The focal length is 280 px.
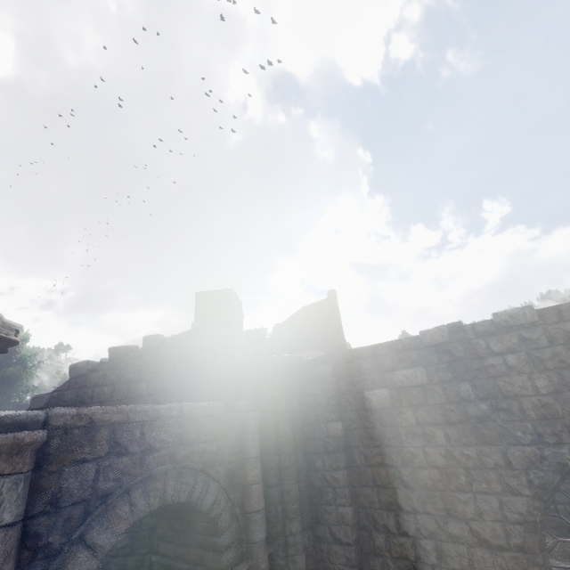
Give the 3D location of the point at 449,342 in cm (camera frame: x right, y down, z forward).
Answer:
(375, 131, 650)

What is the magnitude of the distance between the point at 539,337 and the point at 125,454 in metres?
7.87

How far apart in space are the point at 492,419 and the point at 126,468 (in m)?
6.82

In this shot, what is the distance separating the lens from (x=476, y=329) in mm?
6309

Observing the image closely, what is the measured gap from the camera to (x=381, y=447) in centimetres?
680

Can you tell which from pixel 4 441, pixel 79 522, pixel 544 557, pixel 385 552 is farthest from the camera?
pixel 385 552

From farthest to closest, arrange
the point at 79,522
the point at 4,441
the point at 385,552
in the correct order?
1. the point at 385,552
2. the point at 79,522
3. the point at 4,441

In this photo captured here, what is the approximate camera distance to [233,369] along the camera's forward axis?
324 inches

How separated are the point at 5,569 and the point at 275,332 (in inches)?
1555

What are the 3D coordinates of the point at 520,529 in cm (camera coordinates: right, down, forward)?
(416, 431, 503)

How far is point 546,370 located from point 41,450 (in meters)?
8.43

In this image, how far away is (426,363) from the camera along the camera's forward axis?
673cm

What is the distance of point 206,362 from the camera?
873cm

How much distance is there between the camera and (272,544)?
6.33 m

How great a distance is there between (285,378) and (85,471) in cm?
484

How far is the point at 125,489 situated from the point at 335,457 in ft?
15.6

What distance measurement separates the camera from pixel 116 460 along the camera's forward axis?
14.9 ft

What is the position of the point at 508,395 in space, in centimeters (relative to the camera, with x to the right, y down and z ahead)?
(445, 220, 566)

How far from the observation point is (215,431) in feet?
20.5

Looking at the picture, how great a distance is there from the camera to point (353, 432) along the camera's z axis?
7.32m

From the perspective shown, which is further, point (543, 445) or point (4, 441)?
point (543, 445)

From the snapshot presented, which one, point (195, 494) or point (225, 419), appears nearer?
point (195, 494)
